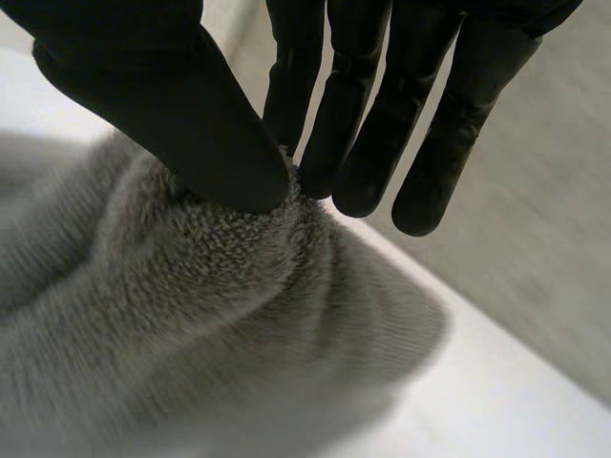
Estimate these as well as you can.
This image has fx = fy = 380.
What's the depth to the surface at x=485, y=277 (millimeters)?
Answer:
Maybe 572mm.
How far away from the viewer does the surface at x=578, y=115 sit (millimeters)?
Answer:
Estimated at 500mm.
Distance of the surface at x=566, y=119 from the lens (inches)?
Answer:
The depth is 20.0in.
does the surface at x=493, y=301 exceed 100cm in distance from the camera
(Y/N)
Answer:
N
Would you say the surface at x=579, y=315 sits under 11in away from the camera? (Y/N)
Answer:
N
